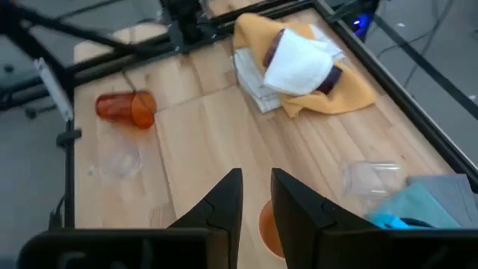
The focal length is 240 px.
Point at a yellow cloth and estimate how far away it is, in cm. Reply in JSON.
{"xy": [351, 96], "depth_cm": 53.9}
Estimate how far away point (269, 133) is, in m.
0.534
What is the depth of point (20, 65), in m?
2.047
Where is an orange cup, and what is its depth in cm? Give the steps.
Location: (127, 107)
Edge pixels: (96, 99), (154, 112)
Span in the image = √((154 - 96)² + (112 - 99)²) = 59 px
Actual span ≈ 13.9 cm
Distance from the camera = focal length · actual span / span in the image = 240 · 13.9 / 59 = 56.5 cm
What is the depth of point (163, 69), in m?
0.667
